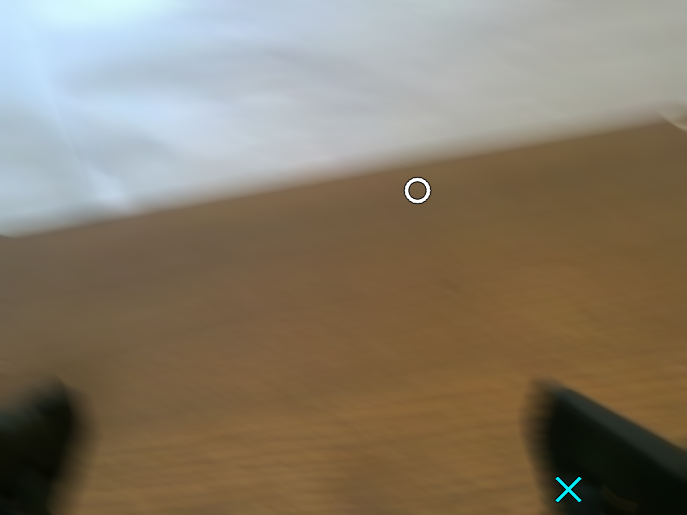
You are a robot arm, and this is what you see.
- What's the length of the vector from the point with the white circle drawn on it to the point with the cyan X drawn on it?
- 49.6 centimetres
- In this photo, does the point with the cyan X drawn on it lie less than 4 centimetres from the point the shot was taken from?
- no
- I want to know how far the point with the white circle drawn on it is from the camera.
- 56.7 centimetres
